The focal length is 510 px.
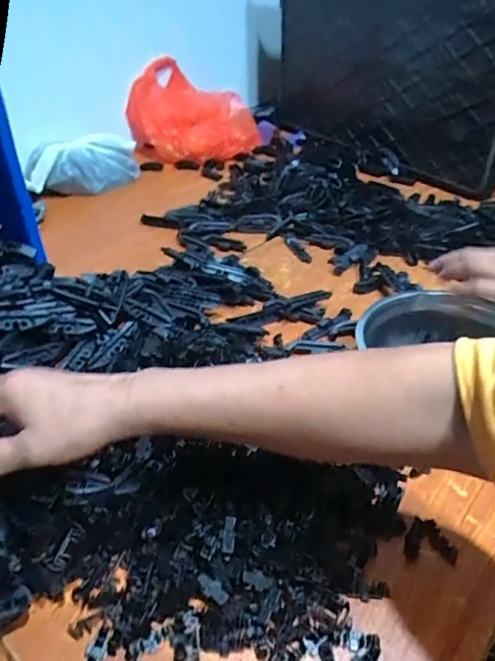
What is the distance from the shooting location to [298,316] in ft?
2.14

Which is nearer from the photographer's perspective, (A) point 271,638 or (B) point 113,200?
(A) point 271,638

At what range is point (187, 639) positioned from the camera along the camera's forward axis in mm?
349

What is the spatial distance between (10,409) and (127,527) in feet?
0.45

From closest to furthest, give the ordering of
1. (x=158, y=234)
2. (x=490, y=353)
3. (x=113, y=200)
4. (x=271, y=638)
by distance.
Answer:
(x=490, y=353), (x=271, y=638), (x=158, y=234), (x=113, y=200)

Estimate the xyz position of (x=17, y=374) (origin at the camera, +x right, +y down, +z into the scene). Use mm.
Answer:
(-158, 30, 351)

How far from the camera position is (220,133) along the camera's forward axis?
112.4cm

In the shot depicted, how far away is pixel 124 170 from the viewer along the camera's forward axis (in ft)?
3.35

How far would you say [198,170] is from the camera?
1070 millimetres

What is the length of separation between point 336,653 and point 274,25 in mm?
1408

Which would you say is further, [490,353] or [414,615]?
[414,615]

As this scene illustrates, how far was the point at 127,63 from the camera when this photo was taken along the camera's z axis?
1.17 meters

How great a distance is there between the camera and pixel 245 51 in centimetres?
146.8

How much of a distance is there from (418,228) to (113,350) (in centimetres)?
53.4

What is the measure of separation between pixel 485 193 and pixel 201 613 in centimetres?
95.6

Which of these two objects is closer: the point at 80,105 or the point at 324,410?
the point at 324,410

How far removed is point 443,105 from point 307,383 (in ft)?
3.04

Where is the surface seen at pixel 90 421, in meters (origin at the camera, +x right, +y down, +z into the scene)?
(-0.102, 0.059, 0.332)

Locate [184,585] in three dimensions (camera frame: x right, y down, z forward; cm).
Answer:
(-4.6, 18.5, 37.1)

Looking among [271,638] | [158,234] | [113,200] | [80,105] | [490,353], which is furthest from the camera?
[80,105]

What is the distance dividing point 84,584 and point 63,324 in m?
0.28

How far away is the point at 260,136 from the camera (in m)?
1.25

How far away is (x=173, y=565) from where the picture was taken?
14.93 inches
